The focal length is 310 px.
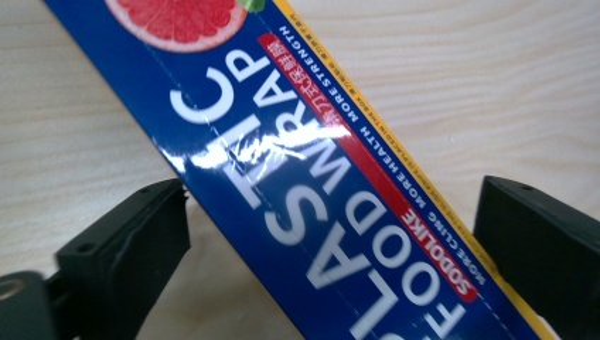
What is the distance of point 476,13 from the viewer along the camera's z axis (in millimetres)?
182

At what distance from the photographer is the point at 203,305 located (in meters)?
0.11

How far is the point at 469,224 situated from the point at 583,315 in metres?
0.09

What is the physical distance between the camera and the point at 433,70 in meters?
0.16

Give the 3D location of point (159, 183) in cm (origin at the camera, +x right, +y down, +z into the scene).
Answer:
(-3.9, 0.4, 8.5)

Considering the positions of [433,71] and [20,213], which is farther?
[433,71]

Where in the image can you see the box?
(296, 176)

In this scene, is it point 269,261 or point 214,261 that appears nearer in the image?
point 269,261

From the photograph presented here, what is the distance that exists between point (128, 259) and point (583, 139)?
0.796 feet

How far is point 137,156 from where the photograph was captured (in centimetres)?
11.2

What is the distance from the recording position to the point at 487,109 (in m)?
0.17

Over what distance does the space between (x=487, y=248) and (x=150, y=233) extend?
8.7cm

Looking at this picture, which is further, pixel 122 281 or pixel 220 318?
pixel 220 318

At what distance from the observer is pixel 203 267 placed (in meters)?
0.11

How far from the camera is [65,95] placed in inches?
4.31

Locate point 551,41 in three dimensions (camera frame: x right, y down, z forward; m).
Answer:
(0.162, -0.083, 0.196)

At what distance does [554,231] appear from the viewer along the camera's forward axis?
6.5 centimetres

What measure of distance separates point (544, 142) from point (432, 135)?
7.7 cm
